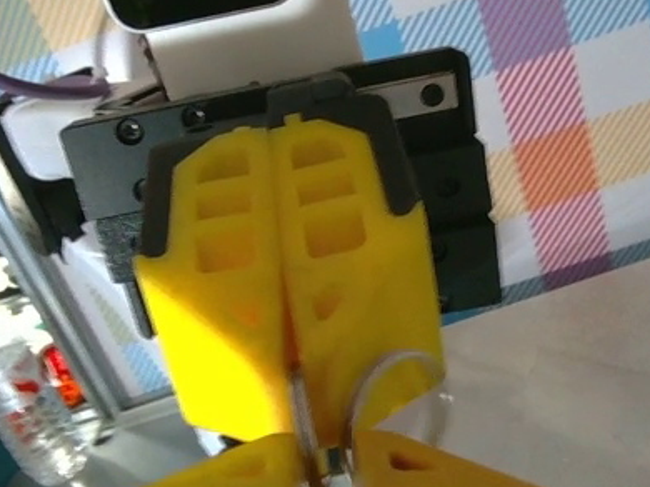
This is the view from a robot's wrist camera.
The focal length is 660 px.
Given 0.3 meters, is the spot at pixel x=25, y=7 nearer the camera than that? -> no
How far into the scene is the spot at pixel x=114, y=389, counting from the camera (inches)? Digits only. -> 32.5
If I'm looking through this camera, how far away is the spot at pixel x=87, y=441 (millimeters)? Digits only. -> 791
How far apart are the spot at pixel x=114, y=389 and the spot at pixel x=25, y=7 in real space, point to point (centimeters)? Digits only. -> 45.9
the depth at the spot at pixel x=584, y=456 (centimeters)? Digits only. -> 54.1
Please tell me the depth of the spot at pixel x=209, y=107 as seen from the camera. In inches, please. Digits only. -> 6.1
